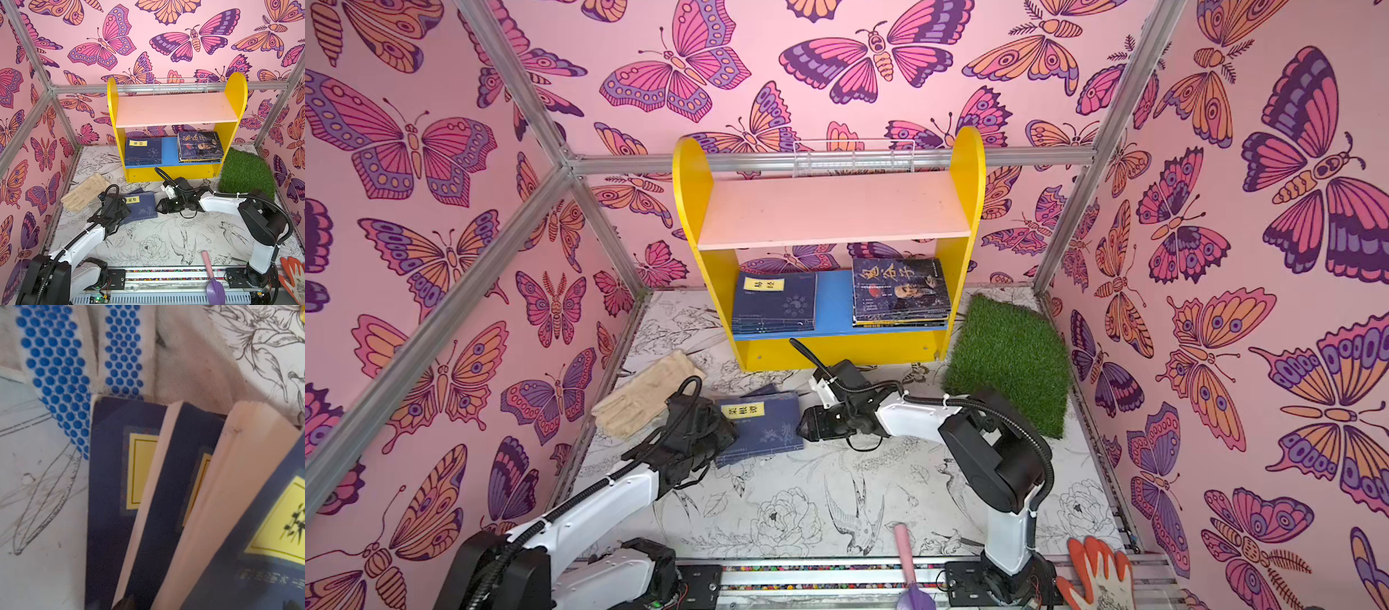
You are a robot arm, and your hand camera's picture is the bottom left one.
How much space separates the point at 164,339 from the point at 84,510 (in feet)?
0.295

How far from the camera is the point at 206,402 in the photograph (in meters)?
0.135

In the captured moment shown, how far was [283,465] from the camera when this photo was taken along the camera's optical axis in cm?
7.9

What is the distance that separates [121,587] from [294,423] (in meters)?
0.142

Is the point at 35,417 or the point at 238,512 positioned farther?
the point at 35,417

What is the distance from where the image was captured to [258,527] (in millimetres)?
84

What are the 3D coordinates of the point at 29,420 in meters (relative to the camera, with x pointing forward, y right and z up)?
(0.128, -0.052, 0.015)

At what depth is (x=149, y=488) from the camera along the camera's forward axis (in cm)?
10.2

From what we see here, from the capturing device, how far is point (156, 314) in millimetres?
134

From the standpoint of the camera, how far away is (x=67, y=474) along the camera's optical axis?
0.128 meters

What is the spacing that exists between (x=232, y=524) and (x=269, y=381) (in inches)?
4.47

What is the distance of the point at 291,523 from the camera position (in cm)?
8.9

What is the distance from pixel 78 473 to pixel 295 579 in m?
0.109

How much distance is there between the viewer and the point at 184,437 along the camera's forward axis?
0.323ft

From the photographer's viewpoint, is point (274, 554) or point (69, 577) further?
point (69, 577)

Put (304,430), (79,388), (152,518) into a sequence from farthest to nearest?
(79,388) > (152,518) > (304,430)

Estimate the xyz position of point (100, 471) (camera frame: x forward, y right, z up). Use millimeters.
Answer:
(107, -19, -5)

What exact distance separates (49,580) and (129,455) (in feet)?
0.212

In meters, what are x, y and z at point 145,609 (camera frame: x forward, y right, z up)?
(0.100, -0.002, -0.056)

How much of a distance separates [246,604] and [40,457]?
0.106 m

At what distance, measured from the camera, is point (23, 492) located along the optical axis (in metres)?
0.124

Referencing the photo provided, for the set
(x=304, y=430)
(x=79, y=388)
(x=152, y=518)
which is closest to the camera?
(x=304, y=430)

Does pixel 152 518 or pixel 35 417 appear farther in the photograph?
pixel 35 417
